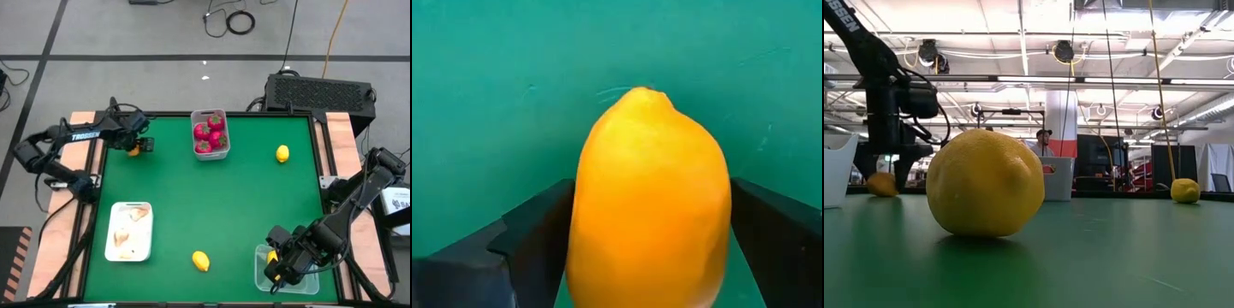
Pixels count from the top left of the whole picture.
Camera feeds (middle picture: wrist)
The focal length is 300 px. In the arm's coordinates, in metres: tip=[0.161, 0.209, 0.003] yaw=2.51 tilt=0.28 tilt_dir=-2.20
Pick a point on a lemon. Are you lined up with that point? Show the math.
Lemon: at (646, 204)
Spot straight below the gripper: (649, 196)
Gap right in the picture ≈ -0.003 m
Gap up in the picture ≈ 0.005 m (measured in the arm's xy plane; from this camera angle, the point appears below the landing spot)
Picture right, in the arm's axes = (cos(yaw), sin(yaw)) = (cos(2.51), sin(2.51)) = (-0.807, 0.590)
Picture up, in the arm's axes = (-sin(yaw), cos(yaw)) = (-0.590, -0.807)
Move = gap right * picture right + gap up * picture up = -0.003 * (-0.807, 0.590) + 0.005 * (-0.590, -0.807) = (-0.001, -0.006) m
Target = tip + move = (0.161, 0.209) + (-0.001, -0.006) = (0.160, 0.203) m
Distance to move = sqrt((-0.001)^2 + (-0.006)^2) = 0.006 m
Lined up (within 0.02 m)? 0.006 < 0.02, so yes
